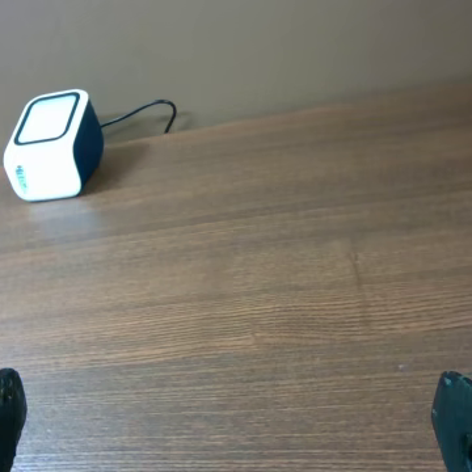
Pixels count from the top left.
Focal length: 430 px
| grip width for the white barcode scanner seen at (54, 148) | 114 mm |
